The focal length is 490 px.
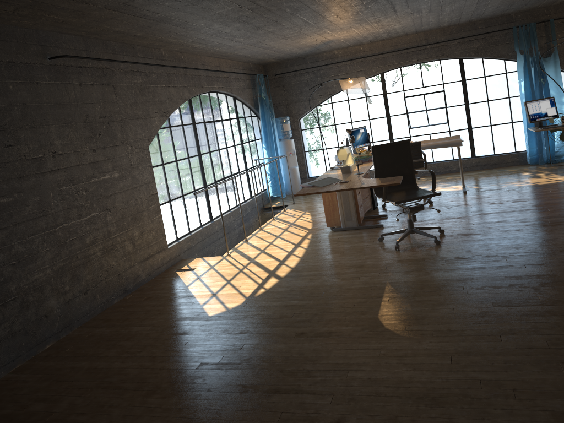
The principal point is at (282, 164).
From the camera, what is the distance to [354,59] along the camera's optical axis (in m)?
8.72

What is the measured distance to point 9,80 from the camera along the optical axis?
375 cm

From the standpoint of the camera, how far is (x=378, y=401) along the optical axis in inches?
94.1

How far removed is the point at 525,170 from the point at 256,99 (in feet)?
15.2

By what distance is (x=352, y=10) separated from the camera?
18.1 feet

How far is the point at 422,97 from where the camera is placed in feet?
66.5

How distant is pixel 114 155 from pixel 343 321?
2809 millimetres

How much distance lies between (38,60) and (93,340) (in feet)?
7.60

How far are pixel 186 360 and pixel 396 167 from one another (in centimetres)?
295

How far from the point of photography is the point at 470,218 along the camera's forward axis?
5.43 meters

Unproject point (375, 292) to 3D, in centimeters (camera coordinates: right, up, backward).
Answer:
(73, -100, -378)

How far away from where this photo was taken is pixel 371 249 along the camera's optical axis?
4.91 metres

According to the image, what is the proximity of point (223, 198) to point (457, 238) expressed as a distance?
16.8m

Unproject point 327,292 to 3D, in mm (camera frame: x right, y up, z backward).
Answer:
(369, -1040, -3951)

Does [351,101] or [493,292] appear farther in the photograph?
[351,101]

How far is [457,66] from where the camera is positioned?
20369mm

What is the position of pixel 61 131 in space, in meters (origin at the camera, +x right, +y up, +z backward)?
(-1.90, 0.28, -4.19)

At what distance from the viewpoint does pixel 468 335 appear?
114 inches

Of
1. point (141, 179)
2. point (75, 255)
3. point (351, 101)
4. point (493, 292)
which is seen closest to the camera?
point (493, 292)

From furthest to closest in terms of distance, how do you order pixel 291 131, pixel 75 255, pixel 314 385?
pixel 291 131
pixel 75 255
pixel 314 385

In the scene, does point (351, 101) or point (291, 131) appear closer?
point (291, 131)

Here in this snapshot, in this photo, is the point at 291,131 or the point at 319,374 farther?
the point at 291,131

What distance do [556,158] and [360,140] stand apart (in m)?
3.38
